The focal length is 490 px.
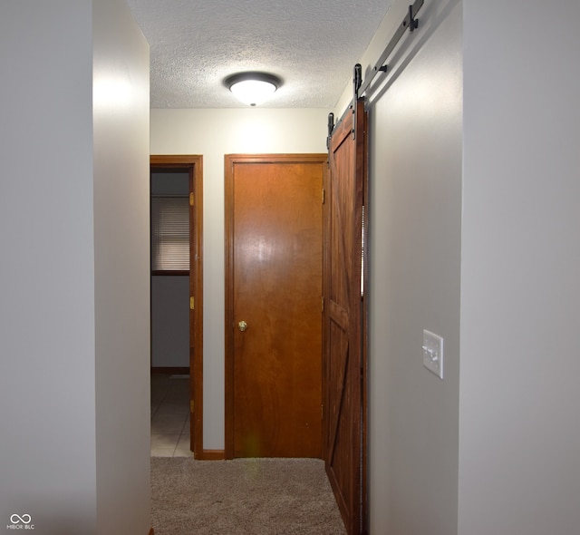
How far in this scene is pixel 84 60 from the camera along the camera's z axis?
1.60 m

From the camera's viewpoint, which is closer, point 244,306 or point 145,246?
point 145,246

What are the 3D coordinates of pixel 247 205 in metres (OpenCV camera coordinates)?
(-0.30, -0.44, 3.46)

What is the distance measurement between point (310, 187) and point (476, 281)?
7.35 ft

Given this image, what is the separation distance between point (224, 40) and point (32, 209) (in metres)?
1.27

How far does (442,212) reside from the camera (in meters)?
1.47

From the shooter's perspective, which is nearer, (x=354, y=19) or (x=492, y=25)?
(x=492, y=25)

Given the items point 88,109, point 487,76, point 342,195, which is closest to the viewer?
point 487,76

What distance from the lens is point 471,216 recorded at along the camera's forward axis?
1330mm

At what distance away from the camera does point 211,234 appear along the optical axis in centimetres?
348

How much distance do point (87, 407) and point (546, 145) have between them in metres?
1.62

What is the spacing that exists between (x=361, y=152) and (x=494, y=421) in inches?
54.9

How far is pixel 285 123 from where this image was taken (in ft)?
11.5

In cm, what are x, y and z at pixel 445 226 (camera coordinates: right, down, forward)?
(46, -12, 145)

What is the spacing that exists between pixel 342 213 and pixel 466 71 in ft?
4.94

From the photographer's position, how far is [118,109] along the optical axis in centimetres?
189

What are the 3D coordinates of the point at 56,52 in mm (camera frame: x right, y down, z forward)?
(-761, -702, 1608)

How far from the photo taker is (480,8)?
1325 mm

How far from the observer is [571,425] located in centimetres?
140

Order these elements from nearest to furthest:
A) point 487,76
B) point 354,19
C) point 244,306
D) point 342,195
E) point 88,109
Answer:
point 487,76
point 88,109
point 354,19
point 342,195
point 244,306

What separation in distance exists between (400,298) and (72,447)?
1.27 m

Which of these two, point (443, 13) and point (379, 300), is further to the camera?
point (379, 300)

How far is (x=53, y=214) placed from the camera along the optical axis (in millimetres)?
1613
